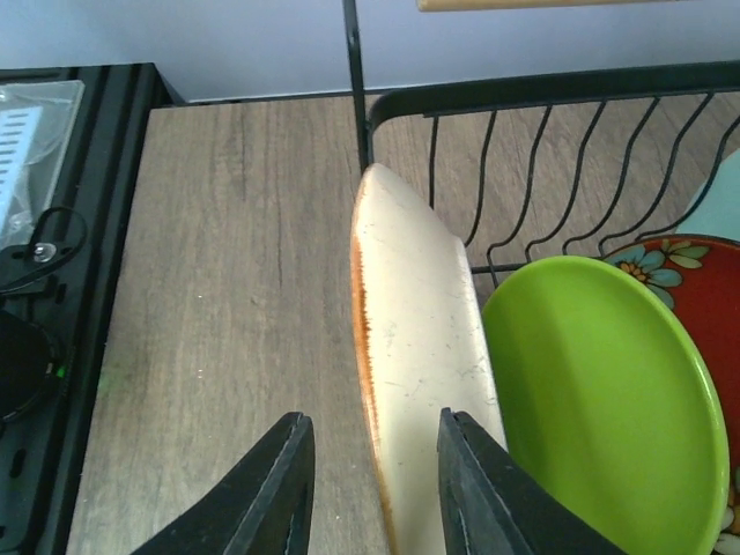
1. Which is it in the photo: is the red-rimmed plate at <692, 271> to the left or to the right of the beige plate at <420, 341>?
right
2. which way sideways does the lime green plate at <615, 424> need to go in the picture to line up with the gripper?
left
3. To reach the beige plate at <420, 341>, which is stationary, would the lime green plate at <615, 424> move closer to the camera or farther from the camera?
closer
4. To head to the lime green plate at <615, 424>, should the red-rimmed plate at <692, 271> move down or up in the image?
down
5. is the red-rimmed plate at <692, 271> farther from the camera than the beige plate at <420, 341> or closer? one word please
farther
